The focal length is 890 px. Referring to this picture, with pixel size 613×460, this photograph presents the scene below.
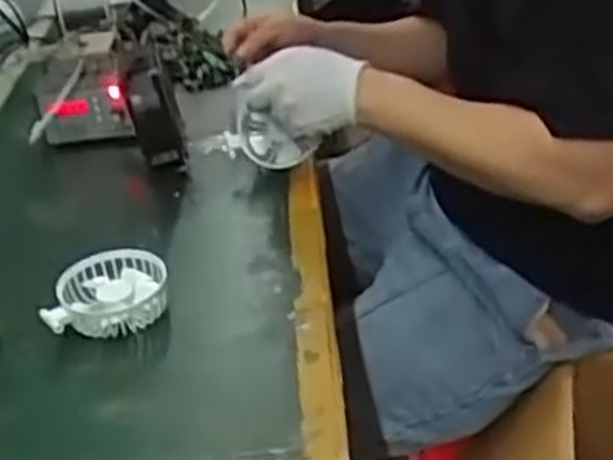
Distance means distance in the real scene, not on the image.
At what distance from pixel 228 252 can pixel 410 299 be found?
0.237m

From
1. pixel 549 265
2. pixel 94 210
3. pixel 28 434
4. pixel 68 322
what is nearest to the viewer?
pixel 28 434

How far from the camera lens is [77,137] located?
98.0 centimetres

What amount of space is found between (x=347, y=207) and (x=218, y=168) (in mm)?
243

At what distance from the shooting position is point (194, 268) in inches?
29.58

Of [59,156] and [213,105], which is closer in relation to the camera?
[59,156]

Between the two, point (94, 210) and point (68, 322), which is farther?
point (94, 210)

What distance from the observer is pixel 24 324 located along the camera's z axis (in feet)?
2.255

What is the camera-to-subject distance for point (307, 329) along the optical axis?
68.5cm

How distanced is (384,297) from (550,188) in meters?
0.226

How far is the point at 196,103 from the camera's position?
3.482ft

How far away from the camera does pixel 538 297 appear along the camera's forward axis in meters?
0.921

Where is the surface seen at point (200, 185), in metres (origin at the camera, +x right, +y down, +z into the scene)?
(-0.109, -0.045, 0.910)

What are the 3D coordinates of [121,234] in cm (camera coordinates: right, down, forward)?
(-18.6, 0.4, 88.8)

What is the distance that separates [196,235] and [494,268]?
327 millimetres

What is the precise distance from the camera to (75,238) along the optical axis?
2.879ft

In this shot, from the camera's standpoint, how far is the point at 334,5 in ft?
6.749

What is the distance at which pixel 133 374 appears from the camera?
67.1 cm

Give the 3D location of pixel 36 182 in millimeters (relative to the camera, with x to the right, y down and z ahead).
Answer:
(-282, -49, 919)

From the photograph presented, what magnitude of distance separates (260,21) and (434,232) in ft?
1.016

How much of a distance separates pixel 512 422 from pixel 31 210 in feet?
1.814

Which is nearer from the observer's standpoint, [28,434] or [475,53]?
[28,434]

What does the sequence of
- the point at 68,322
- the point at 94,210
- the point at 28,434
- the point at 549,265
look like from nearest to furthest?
the point at 28,434, the point at 68,322, the point at 94,210, the point at 549,265
